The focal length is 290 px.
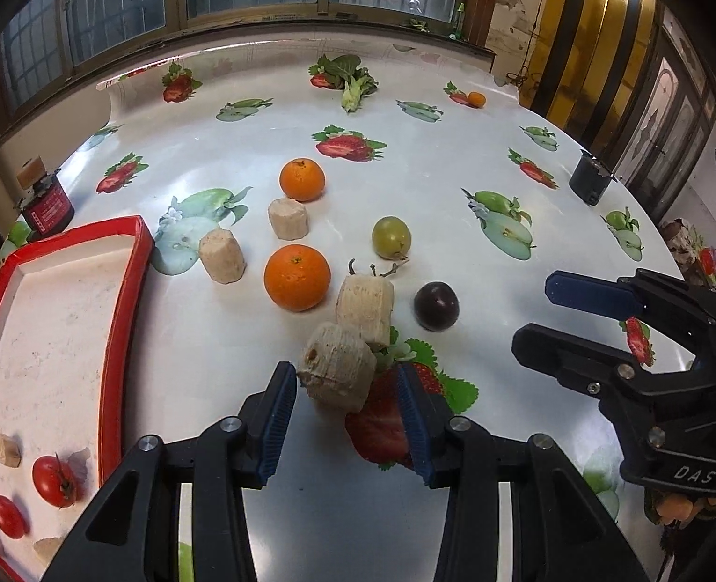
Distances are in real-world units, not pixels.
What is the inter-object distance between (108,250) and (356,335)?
0.676 feet

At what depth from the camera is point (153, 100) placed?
0.331m

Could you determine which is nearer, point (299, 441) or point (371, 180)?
point (299, 441)

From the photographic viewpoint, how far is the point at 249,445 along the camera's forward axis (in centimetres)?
7.0

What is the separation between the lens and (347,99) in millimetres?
328

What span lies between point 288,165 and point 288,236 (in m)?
0.059

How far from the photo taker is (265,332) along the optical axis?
154 mm

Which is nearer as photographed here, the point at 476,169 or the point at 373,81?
the point at 476,169

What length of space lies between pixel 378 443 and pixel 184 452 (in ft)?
0.302

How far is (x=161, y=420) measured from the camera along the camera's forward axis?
11.5 cm

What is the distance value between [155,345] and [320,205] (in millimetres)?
154

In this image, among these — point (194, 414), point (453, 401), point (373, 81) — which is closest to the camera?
point (194, 414)

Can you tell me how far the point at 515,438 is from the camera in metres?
0.133

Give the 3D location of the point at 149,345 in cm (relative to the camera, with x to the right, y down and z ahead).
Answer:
(-12.3, 3.2, 13.7)

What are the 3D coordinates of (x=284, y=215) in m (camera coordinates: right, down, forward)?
(-0.046, -0.048, 0.174)

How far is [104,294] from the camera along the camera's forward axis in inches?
5.75

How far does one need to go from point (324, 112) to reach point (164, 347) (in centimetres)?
34.1

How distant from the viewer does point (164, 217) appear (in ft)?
0.640

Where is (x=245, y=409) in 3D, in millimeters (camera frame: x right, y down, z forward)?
(-37, 40, 86)

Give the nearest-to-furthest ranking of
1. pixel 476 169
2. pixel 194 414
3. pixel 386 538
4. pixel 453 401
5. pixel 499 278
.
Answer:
pixel 386 538 < pixel 194 414 < pixel 453 401 < pixel 499 278 < pixel 476 169

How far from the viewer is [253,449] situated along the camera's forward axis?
6.9cm

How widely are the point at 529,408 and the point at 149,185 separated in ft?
1.211

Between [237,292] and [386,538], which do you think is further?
[237,292]
